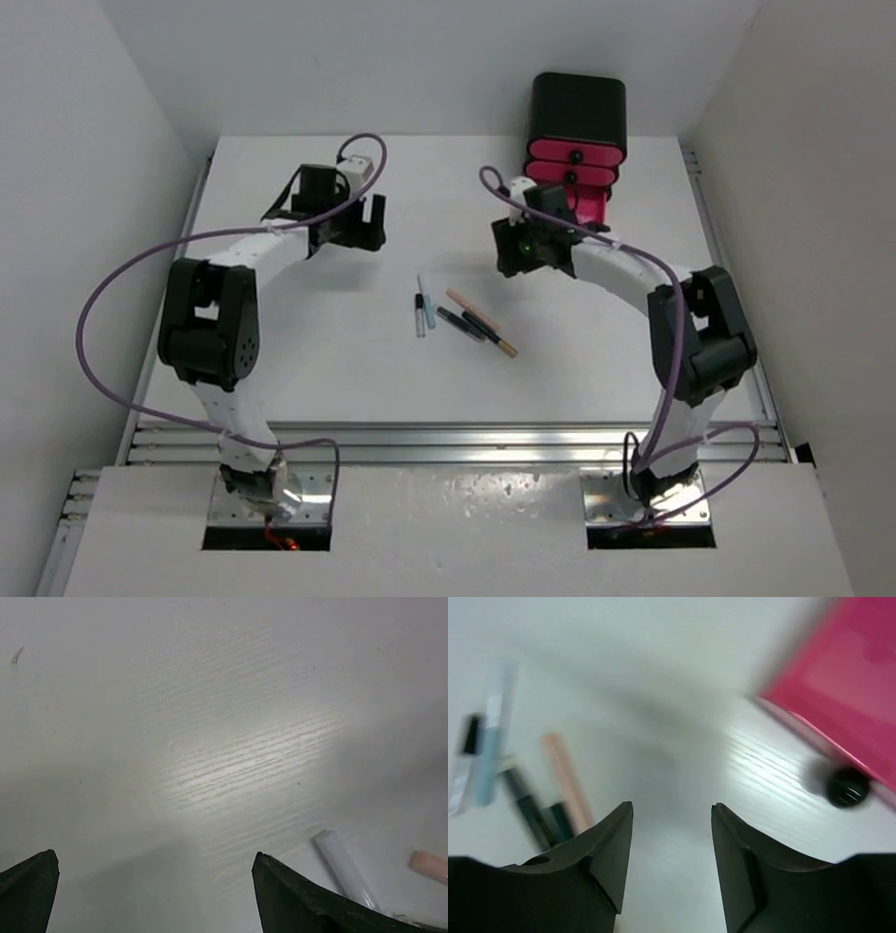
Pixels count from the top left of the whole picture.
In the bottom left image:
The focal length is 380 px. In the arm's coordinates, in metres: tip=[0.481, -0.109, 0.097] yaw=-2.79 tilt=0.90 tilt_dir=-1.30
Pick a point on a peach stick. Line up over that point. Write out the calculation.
Peach stick: at (442, 872)
Where the gripper would land: (147, 848)
Error right in the image ~ 0.195 m
Error up in the image ~ -0.020 m
Image right, in the arm's axes = (cos(yaw), sin(yaw)) = (cos(-2.79), sin(-2.79)) = (-0.939, -0.344)
Image up, in the arm's axes = (-sin(yaw), cos(yaw)) = (0.344, -0.939)
Move = error right * image right + error up * image up = 0.195 * (-0.939, -0.344) + (-0.020) * (0.344, -0.939) = (-0.190, -0.048) m
Goal = tip + move = (0.481, -0.109) + (-0.190, -0.048) = (0.291, -0.157) m
Distance to move = sqrt((-0.190)**2 + (-0.048)**2) = 0.196 m
Lined up before the move (within 0.02 m)? 0.196 >= 0.02, so no
